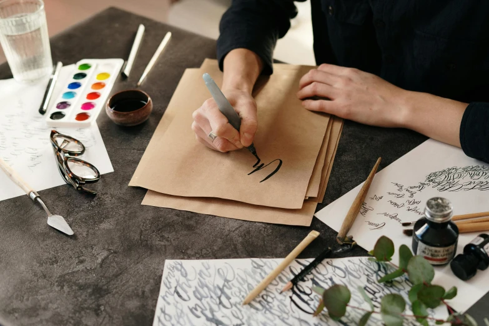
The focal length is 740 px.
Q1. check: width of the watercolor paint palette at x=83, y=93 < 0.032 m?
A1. no

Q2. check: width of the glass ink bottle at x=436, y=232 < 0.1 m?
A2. yes

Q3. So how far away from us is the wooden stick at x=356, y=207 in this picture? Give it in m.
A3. approx. 0.958 m

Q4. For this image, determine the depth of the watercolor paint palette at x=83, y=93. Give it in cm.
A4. approx. 119.4 cm

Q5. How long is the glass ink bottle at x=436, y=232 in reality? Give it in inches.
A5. approx. 3.1 in

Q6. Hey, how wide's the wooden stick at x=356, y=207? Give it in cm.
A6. approx. 1.1 cm

